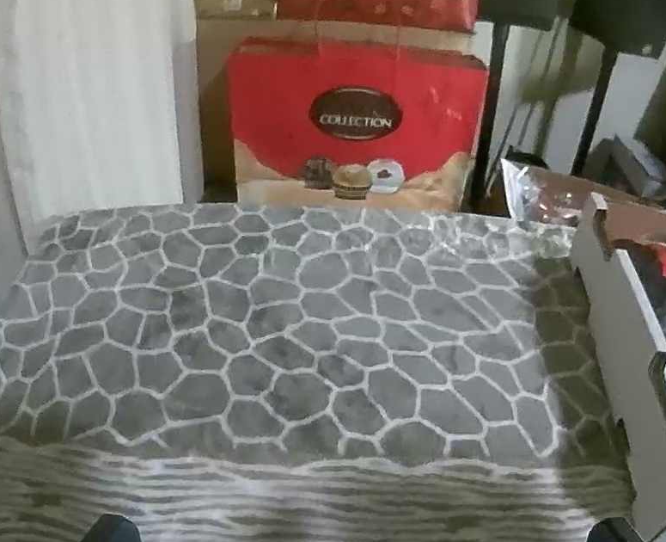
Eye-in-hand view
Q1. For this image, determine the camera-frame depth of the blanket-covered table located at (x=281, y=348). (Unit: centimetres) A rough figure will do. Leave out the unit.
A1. 31

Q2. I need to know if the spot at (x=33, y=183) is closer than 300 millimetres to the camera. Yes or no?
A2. no

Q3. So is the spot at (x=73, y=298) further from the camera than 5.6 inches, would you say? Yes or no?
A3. yes

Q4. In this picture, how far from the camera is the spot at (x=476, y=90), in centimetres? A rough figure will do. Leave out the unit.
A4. 65

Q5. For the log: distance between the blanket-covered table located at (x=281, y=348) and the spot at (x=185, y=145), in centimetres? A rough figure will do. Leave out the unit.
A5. 53

